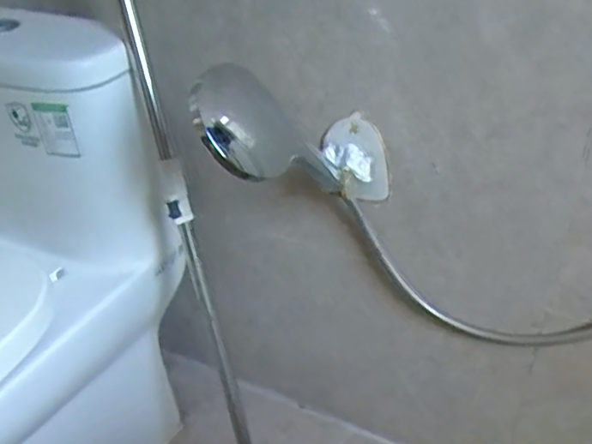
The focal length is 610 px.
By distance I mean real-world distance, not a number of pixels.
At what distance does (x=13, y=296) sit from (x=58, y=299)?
15.6 cm

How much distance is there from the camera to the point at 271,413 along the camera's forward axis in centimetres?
103.9

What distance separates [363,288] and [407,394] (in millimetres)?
199

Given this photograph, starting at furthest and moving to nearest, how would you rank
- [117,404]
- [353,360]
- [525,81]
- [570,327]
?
[353,360]
[117,404]
[570,327]
[525,81]

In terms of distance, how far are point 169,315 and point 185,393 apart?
0.495ft

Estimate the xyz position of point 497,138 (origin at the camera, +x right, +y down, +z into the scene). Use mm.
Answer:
(213, -89, 650)

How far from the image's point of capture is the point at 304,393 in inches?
41.66

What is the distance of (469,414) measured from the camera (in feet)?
2.892

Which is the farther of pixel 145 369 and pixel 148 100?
pixel 145 369

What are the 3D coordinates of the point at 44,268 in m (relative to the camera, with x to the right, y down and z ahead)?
(-0.329, 0.061, 0.799)

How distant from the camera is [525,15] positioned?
0.584 metres

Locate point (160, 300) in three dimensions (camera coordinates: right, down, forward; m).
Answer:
(-0.191, 0.110, 0.859)

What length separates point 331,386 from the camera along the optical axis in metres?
1.025

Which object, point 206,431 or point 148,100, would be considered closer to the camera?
point 148,100

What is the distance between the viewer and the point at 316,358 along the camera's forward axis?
3.308ft

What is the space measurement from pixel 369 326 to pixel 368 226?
18.6 centimetres

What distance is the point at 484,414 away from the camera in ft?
2.852

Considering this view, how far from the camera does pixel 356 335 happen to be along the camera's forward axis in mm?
931

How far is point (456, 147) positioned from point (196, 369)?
2.172 ft

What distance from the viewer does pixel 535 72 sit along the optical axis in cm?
60.1

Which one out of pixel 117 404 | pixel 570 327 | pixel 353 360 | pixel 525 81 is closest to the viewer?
pixel 525 81

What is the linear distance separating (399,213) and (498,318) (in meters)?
0.181

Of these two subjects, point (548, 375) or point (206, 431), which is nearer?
point (548, 375)
